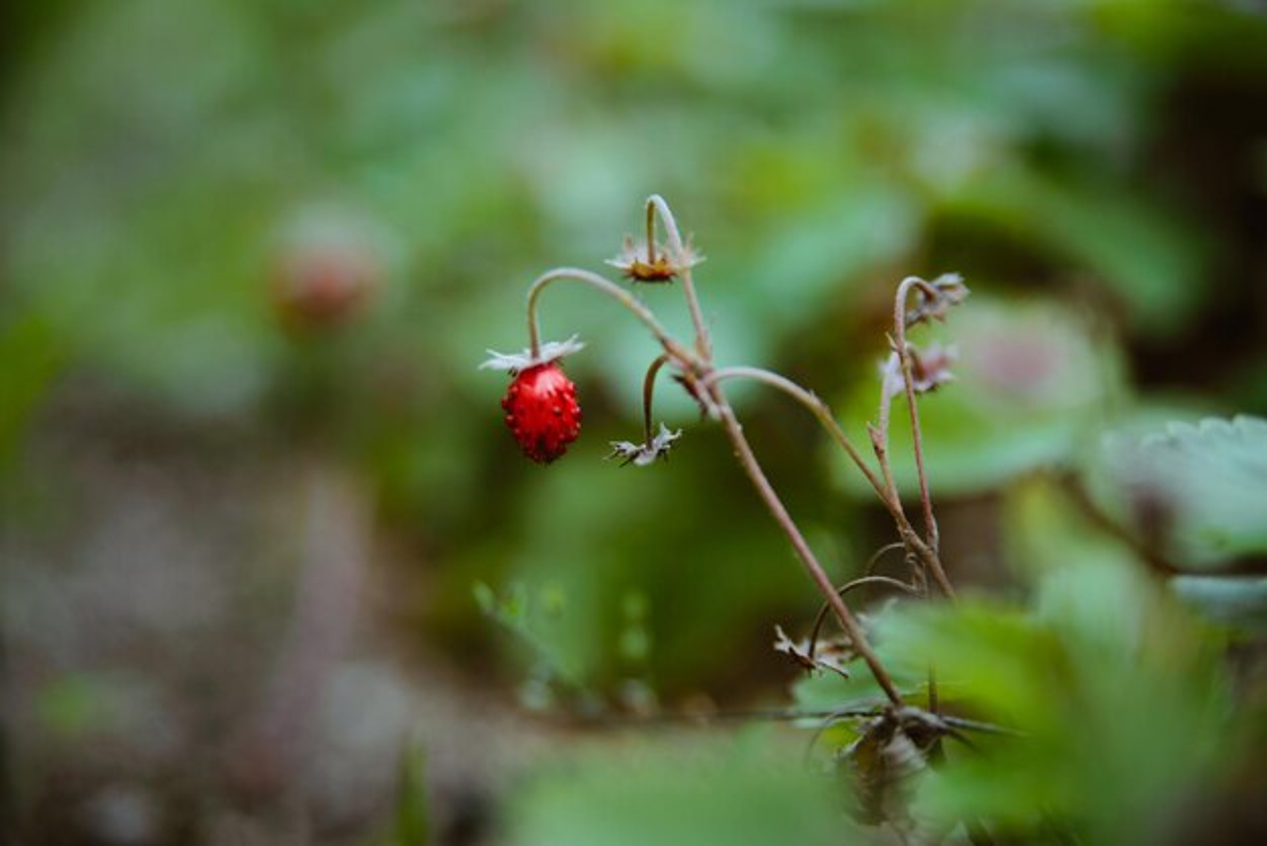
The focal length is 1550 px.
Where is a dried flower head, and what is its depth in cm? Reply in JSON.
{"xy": [654, 260], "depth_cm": 18.8}
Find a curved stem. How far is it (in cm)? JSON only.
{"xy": [802, 543], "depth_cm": 18.7}
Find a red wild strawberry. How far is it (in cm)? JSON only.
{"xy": [543, 411], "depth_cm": 20.0}
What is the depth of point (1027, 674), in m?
0.163
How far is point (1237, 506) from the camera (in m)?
0.174
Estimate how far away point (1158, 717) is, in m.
0.153
